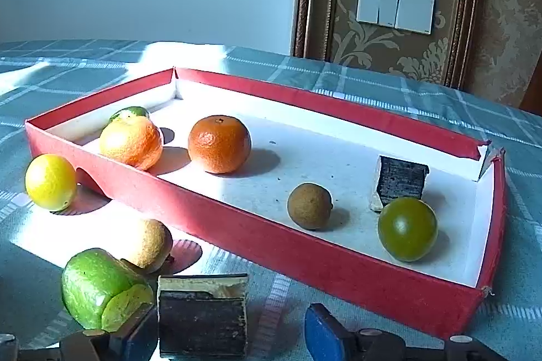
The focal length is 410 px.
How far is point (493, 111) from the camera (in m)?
0.500
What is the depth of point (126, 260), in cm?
19.3
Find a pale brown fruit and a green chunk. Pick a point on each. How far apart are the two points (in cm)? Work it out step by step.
Pale brown fruit: at (151, 244), depth ≈ 19.4 cm
Green chunk: at (104, 288), depth ≈ 15.5 cm
Difference in the image plane ≈ 1.9 cm
Depth difference = 19.4 - 15.5 = 3.9 cm
Straight-line distance = √(difference in the image plane² + depth difference²) = √(1.9² + 3.9²) = 4.3 cm
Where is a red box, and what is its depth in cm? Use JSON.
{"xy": [347, 282], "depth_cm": 18.4}
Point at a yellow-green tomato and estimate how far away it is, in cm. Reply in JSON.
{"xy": [51, 181], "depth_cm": 23.0}
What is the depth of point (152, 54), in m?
0.590
